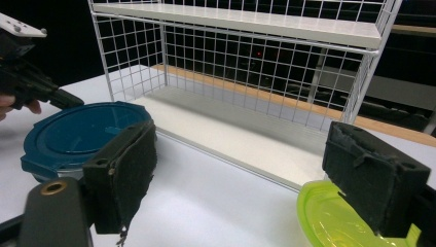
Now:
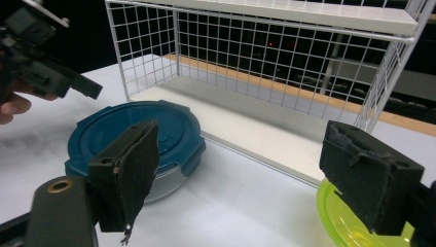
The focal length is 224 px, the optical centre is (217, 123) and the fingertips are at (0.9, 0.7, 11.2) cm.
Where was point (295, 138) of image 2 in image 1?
[280, 145]
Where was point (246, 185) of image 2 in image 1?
[228, 191]
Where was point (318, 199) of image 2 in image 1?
[298, 203]
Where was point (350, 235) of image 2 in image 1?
[328, 238]
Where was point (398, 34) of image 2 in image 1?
[367, 47]
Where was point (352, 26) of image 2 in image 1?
[327, 40]
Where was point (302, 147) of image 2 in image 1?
[287, 154]
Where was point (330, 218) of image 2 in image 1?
[310, 222]
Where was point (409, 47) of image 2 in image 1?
[375, 59]
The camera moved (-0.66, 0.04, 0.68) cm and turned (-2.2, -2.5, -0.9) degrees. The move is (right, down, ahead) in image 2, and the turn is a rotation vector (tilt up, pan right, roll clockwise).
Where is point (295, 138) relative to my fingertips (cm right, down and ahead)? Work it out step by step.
Same point in image 1: (280, 145)
Lens distortion: small
With the camera's turn undone = (280, 145) rotated by (2.2, 2.5, 0.9) degrees = (290, 138)
Parallax in x = 290 - 295 = -5 px, too small to triangulate
Depth by eye ≈ 35.0 cm
Right of the camera = (x - centre x) × depth / focal length = (295 - 217) × 35.0 / 224 = 12.2 cm
Down from the camera = (y - centre y) × depth / focal length = (138 - 123) × 35.0 / 224 = 2.3 cm
From the fingertips = (right, down, depth) - fingertips = (12.2, 2.3, 35.0) - (0.9, 0.7, 11.2) = (11.3, 1.6, 23.8) cm
Between the fingers? no
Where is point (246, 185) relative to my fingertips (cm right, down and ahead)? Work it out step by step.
Same point in image 1: (228, 191)
Lens distortion: small
With the camera's turn undone = (228, 191) rotated by (2.2, 2.5, 0.9) degrees = (237, 182)
Parallax in x = 237 - 246 = -9 px, too small to triangulate
Depth by eye ≈ 28.7 cm
Right of the camera = (x - centre x) × depth / focal length = (246 - 217) × 28.7 / 224 = 3.7 cm
Down from the camera = (y - centre y) × depth / focal length = (185 - 123) × 28.7 / 224 = 7.9 cm
From the fingertips = (right, down, depth) - fingertips = (3.7, 7.9, 28.7) - (0.9, 0.7, 11.2) = (2.8, 7.2, 17.5) cm
Between the fingers? no
